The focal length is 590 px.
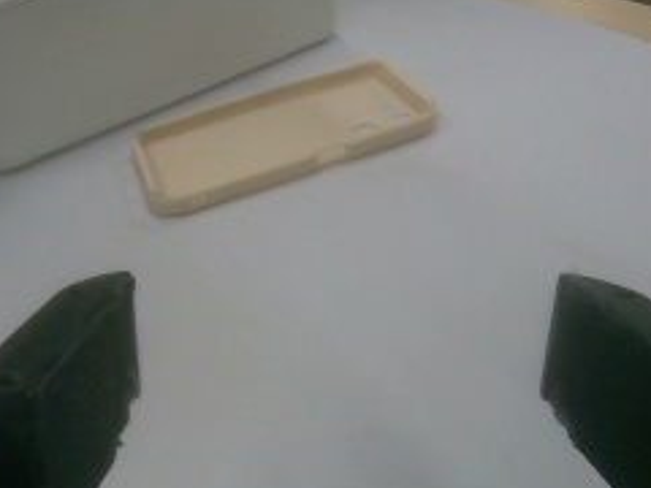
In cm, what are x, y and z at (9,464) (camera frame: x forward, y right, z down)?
(6.3, -3.5, 2.5)

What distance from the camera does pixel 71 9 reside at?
1.032ft

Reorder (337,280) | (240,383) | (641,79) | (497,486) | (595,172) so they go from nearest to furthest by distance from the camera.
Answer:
(497,486)
(240,383)
(337,280)
(595,172)
(641,79)

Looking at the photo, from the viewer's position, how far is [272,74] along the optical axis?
407 millimetres

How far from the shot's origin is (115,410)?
0.08 m

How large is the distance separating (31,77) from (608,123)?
31.9 centimetres

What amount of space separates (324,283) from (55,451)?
0.653 ft

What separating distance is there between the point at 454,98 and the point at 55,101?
0.773 feet

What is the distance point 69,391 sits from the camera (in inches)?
2.74

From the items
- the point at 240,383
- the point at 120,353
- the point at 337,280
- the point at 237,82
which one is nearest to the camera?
the point at 120,353

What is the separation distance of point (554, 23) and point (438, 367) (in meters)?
0.31

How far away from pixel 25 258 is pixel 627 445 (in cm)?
28.4

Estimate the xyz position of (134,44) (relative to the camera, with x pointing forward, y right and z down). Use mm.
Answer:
(346, -113, -118)

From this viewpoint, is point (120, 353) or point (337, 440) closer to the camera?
point (120, 353)

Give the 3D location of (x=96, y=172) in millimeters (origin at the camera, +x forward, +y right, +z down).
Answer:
(338, -134, -42)

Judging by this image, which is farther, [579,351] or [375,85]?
[375,85]

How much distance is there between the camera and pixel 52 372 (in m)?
0.07

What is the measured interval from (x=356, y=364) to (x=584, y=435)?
143mm

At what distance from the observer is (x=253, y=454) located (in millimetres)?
205

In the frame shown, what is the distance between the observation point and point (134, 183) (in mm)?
329

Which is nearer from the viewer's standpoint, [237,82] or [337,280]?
[337,280]

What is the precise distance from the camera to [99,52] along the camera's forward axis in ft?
1.10

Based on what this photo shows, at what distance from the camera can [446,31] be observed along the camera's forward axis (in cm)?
43.2
